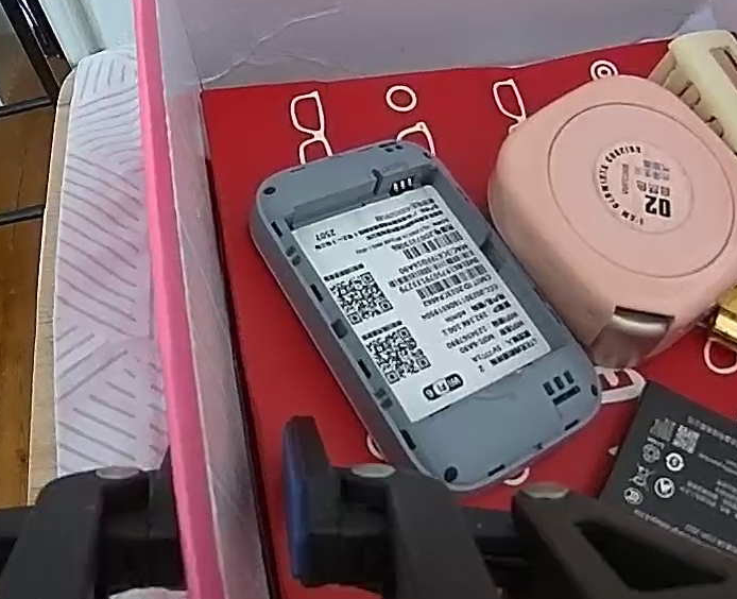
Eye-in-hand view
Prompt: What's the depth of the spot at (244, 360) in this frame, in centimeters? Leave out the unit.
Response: 19.5

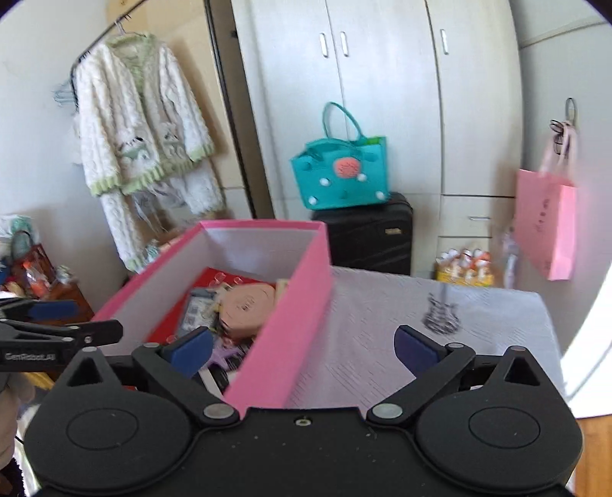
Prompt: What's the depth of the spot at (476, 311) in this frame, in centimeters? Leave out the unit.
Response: 33.8

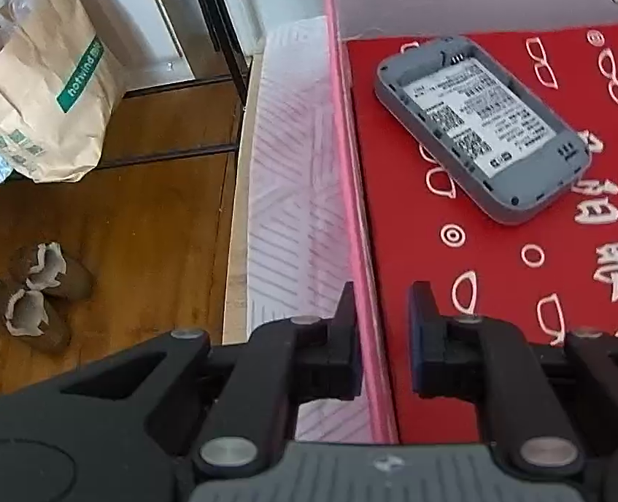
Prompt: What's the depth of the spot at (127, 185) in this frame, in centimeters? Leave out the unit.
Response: 125.0

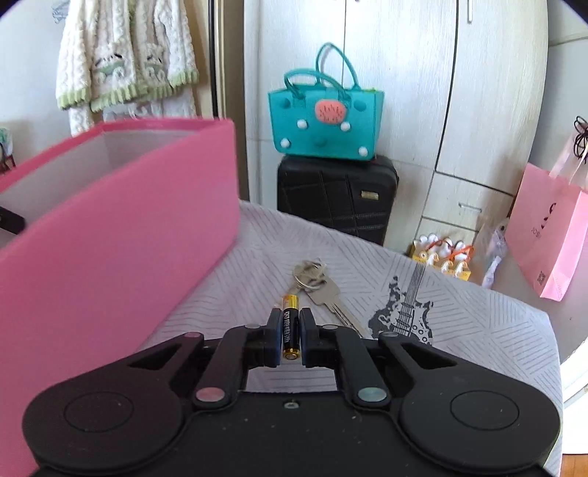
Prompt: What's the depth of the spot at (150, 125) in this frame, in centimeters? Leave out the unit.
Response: 22.4

